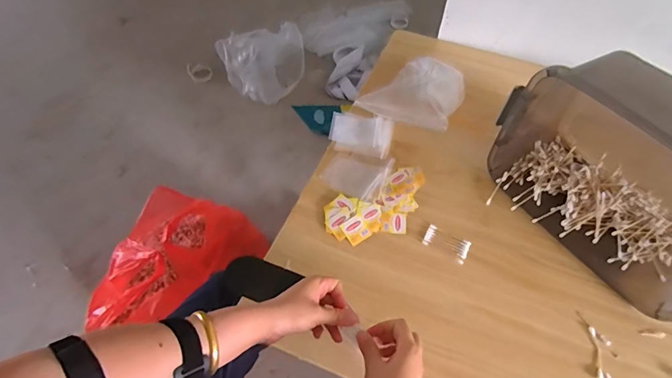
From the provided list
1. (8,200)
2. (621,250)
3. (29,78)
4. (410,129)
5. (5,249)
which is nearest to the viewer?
(621,250)

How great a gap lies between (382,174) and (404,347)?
0.335 meters

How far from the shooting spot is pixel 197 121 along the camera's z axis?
4.856ft

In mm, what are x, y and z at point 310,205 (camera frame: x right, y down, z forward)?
(-42, 29, 690)

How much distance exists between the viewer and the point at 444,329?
1.860ft

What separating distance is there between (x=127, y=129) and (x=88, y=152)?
0.145m

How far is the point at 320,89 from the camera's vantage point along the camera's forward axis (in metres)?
1.549

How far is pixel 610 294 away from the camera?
23.17 inches

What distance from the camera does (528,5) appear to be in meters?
0.818

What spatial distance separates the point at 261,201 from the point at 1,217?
2.759ft

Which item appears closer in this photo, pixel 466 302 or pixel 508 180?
pixel 466 302

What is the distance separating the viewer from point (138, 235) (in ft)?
3.293

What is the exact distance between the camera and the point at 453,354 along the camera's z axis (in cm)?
54.7

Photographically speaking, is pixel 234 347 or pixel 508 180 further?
pixel 508 180

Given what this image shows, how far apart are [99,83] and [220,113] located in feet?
1.607

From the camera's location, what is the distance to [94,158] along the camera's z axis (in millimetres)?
1410

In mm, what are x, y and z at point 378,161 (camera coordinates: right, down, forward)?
(82, -53, 739)

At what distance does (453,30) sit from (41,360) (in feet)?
3.056

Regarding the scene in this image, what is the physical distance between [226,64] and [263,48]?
16.3cm

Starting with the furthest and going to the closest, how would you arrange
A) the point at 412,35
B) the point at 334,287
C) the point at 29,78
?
the point at 29,78
the point at 412,35
the point at 334,287

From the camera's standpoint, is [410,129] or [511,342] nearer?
[511,342]

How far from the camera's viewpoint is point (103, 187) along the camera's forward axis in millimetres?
1364

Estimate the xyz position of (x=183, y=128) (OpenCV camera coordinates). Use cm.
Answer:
(-55.0, -22.2, 145.9)
